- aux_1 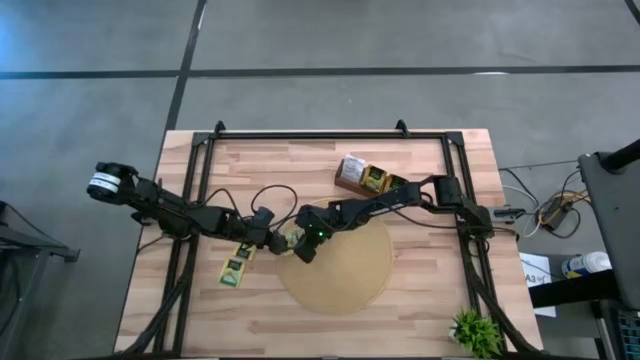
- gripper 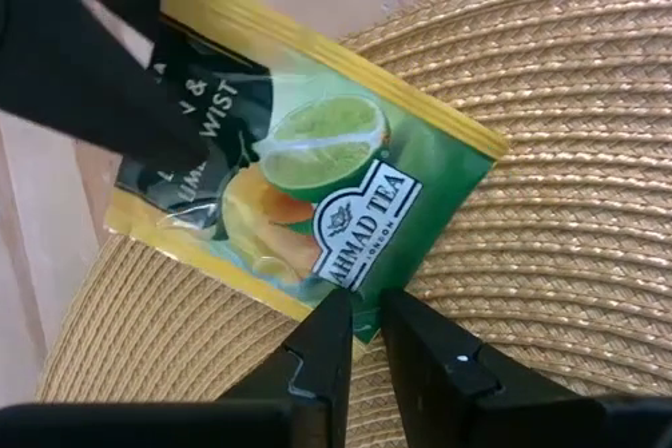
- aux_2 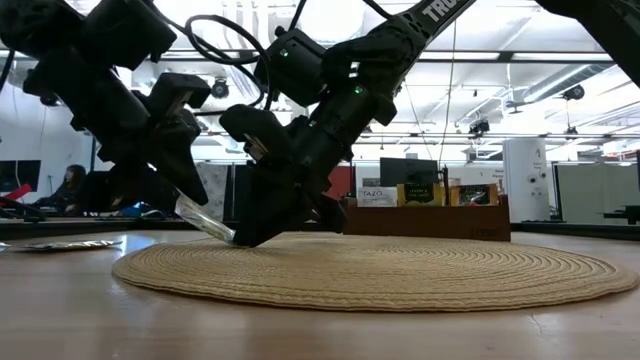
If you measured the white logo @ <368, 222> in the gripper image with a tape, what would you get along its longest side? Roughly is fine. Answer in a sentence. I'd say 3 cm.
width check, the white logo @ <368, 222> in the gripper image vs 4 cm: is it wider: No
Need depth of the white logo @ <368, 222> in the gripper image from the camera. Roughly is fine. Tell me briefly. Estimated at 9 cm.
